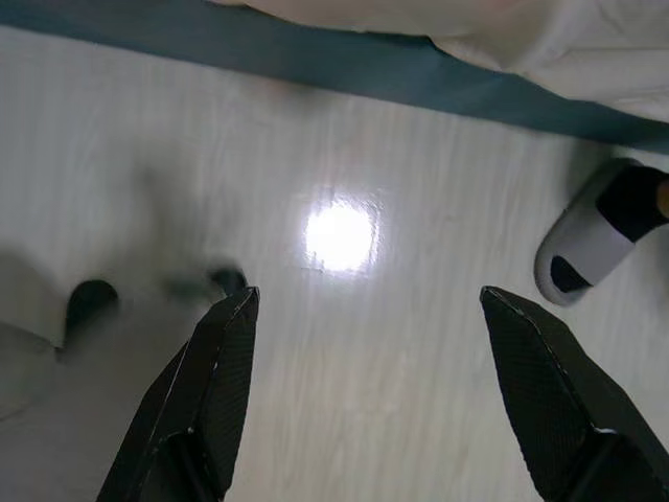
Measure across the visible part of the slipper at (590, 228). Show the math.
Actual span ≈ 9.9 cm
Edges: (567, 209), (624, 255)
Span in pixels = √((624 − 567)² + (255 − 209)²) = 73 px
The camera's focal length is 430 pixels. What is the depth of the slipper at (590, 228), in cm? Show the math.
Distance from the camera = focal length × actual span ÷ span in pixels = 430 × 9.9 ÷ 73 = 58.3 cm
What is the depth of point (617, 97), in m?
0.323
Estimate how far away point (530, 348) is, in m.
0.084
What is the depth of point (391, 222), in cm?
62.6
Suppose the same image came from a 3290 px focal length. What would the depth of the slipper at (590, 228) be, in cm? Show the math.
Distance from the camera = focal length × actual span ÷ span in pixels = 3290 × 9.9 ÷ 73 = 446.2 cm
